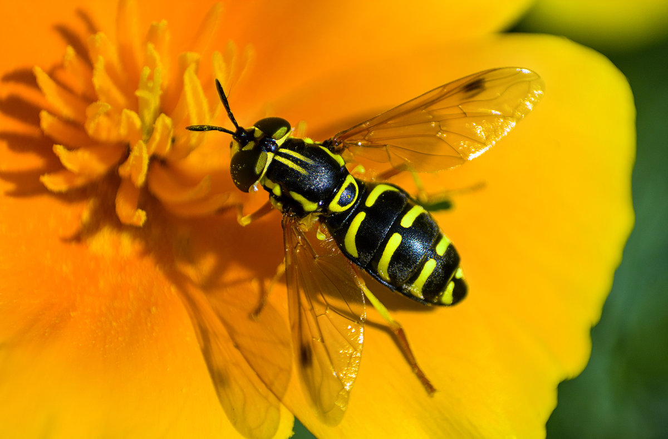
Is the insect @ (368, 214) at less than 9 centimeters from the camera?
Yep
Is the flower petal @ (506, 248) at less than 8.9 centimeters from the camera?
Yep
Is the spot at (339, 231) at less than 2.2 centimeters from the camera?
Nope
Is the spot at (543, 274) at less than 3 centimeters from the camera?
Nope
